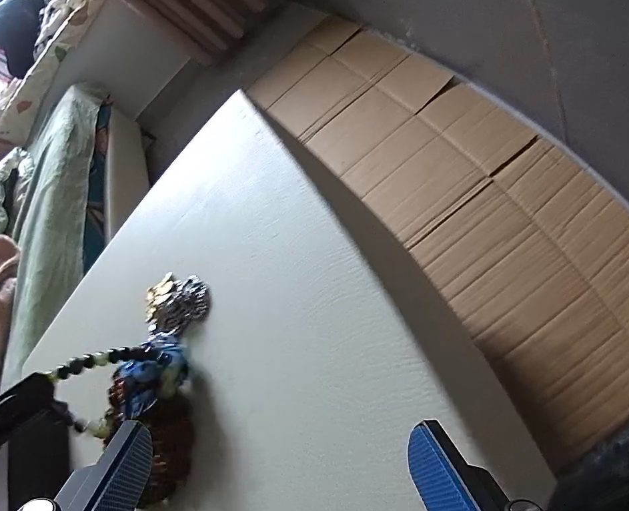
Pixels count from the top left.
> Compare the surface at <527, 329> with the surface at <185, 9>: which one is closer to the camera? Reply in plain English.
Out of the surface at <527, 329> and the surface at <185, 9>, closest to the camera is the surface at <527, 329>.
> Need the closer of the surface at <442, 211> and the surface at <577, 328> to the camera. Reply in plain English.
The surface at <442, 211> and the surface at <577, 328> differ in depth, and the closer of them is the surface at <577, 328>.
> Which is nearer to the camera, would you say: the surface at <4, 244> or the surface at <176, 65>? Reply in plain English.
Depth-wise, of the surface at <4, 244> and the surface at <176, 65>, the nearer is the surface at <4, 244>.
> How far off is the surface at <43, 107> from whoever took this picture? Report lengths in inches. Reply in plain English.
From where the picture was taken, the surface at <43, 107> is about 55.1 inches away.
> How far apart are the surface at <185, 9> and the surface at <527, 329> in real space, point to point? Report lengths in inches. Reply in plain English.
The straight-line distance between the surface at <185, 9> and the surface at <527, 329> is 58.7 inches.
